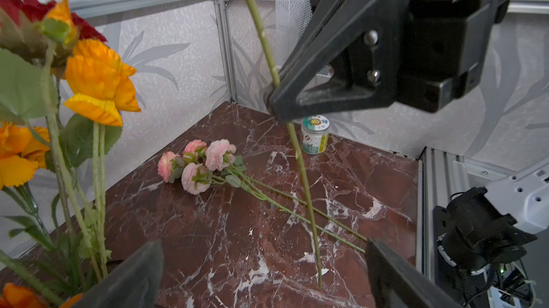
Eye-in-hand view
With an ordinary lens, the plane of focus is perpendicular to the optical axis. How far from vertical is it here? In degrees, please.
around 44 degrees
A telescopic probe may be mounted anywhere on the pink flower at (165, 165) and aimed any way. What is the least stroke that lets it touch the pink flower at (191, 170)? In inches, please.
around 1.6 inches
